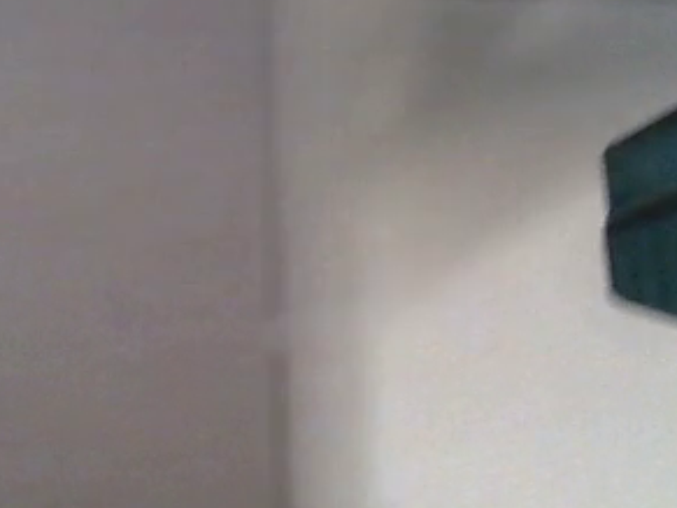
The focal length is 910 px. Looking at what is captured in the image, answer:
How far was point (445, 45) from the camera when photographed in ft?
0.69

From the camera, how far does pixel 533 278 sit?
217mm

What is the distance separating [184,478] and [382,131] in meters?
0.14

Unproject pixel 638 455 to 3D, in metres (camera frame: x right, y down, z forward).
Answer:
(0.072, 0.049, 0.226)

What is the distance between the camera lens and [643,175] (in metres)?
0.16

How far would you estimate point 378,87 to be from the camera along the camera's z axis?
202 millimetres

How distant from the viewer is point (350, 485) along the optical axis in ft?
0.65

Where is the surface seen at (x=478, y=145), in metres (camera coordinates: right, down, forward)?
(0.031, -0.024, 0.212)

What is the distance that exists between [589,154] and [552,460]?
72 mm

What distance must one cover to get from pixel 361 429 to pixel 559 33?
10.2 centimetres

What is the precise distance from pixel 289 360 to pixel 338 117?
0.05 meters

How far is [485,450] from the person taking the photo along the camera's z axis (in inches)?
8.28

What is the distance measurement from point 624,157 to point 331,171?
0.201 feet

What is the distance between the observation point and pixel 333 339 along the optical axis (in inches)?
7.75

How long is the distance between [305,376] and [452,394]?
35mm

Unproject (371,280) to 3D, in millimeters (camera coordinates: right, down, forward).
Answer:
(7, 6, 201)

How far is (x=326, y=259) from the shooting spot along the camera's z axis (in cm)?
19.7

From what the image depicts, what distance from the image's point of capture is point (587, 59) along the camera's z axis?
22.3 centimetres
